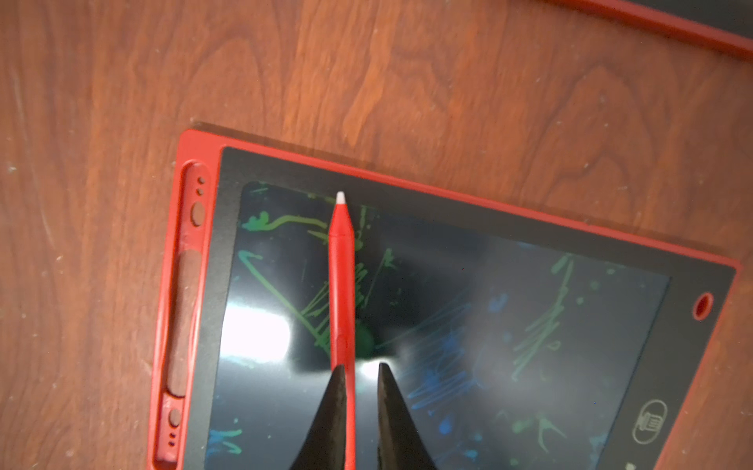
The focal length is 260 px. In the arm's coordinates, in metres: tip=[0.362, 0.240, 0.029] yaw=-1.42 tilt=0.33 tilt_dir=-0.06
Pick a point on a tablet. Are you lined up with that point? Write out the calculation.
Tablet: at (215, 284)
Spot straight below the gripper: (364, 362)
Gap right in the image ≈ -0.056 m
Gap up in the image ≈ 0.031 m
Image right, in the arm's axes = (cos(yaw), sin(yaw)) = (cos(-1.42), sin(-1.42)) = (0.150, -0.989)
Image up, in the arm's axes = (-sin(yaw), cos(yaw)) = (0.989, 0.150)
Move = gap right × image right + gap up × image up = -0.056 × (0.150, -0.989) + 0.031 × (0.989, 0.150) = (0.022, 0.060) m
Goal = tip + move = (0.362, 0.240) + (0.022, 0.060) = (0.384, 0.300) m
Length of the move = √(0.022² + 0.060²) = 0.064 m
Lined up (within 0.02 m)? 0.064 ≥ 0.02, so no
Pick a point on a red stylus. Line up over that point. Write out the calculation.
Red stylus: at (341, 284)
Spot straight below the gripper: (364, 362)
Gap right in the image ≈ -0.009 m
Gap up in the image ≈ 0.033 m
Image right, in the arm's axes = (cos(yaw), sin(yaw)) = (cos(-1.42), sin(-1.42)) = (0.150, -0.989)
Image up, in the arm's axes = (-sin(yaw), cos(yaw)) = (0.989, 0.150)
Move = gap right × image right + gap up × image up = -0.009 × (0.150, -0.989) + 0.033 × (0.989, 0.150) = (0.031, 0.014) m
Goal = tip + move = (0.362, 0.240) + (0.031, 0.014) = (0.393, 0.254) m
Length of the move = √(0.031² + 0.014²) = 0.034 m
Lined up before the move (within 0.02 m)? 0.034 ≥ 0.02, so no
